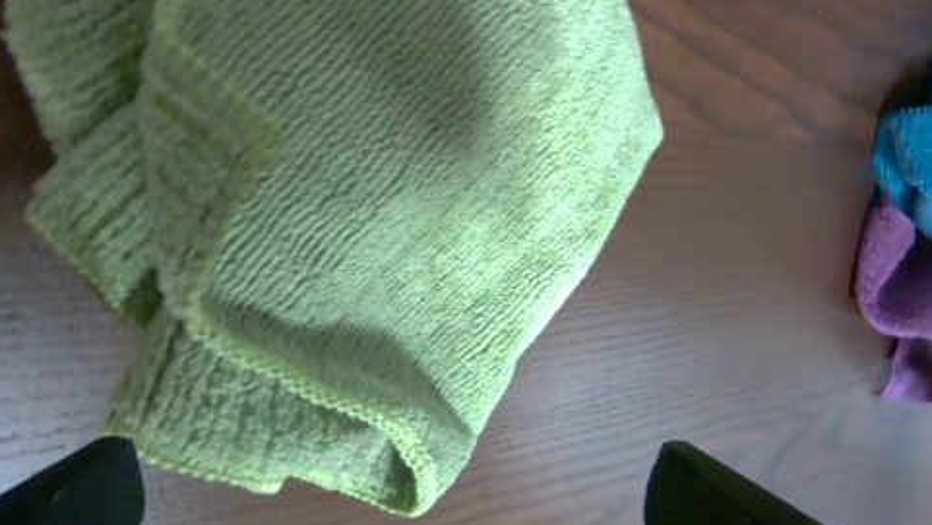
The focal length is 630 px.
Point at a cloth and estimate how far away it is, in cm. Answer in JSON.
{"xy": [334, 76], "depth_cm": 11.3}
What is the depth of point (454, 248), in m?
0.140
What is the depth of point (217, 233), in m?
0.095
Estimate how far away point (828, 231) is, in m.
0.346
